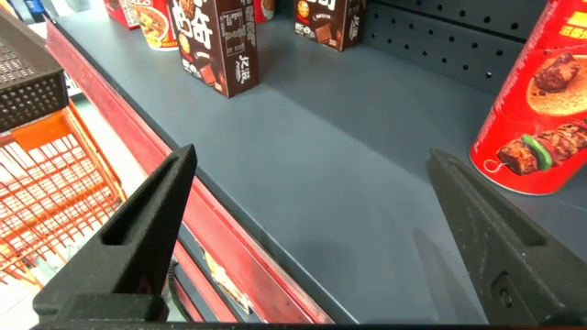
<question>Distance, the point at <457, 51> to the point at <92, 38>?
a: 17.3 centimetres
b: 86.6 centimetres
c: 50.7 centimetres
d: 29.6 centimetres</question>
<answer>c</answer>
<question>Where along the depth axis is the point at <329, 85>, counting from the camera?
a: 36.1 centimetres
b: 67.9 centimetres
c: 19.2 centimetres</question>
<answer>a</answer>
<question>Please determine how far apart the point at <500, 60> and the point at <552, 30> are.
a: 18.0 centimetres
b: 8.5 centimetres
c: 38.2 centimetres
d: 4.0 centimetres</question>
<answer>a</answer>
